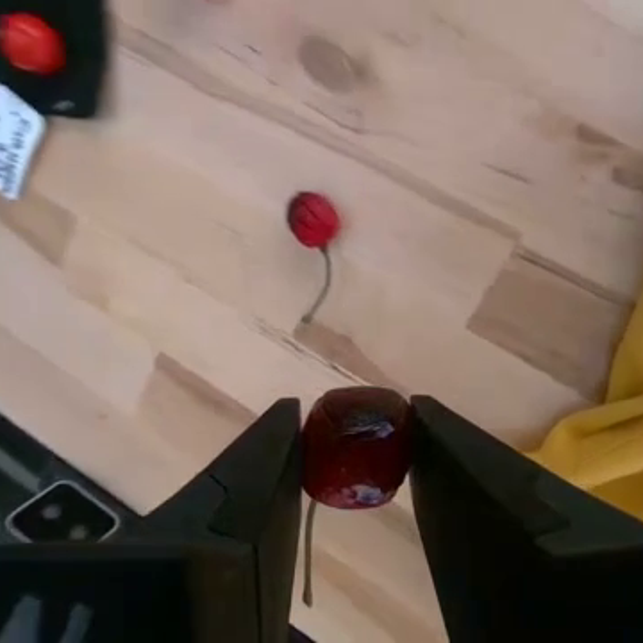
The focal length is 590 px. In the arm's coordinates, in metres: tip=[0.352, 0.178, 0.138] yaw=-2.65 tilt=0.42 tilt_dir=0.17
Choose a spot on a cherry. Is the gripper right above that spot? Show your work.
Cherry: pixel (352, 445)
Going straight down, the gripper lands at: (358, 423)
Gap right in the picture ≈ 0.003 m
Gap up in the picture ≈ 0.002 m
Picture right, in the arm's axes = (cos(yaw), sin(yaw)) = (cos(-2.65), sin(-2.65)) = (-0.882, -0.472)
Picture up, in the arm's axes = (-sin(yaw), cos(yaw)) = (0.472, -0.882)
Move = gap right × picture right + gap up × picture up = 0.003 × (-0.882, -0.472) + 0.002 × (0.472, -0.882) = (-0.002, -0.003) m
Goal = tip + move = (0.352, 0.178) + (-0.002, -0.003) = (0.350, 0.175) m
Length of the move = √((-0.002)² + (-0.003)²) = 0.004 m
Lined up (within 0.02 m)? 0.004 < 0.02, so yes
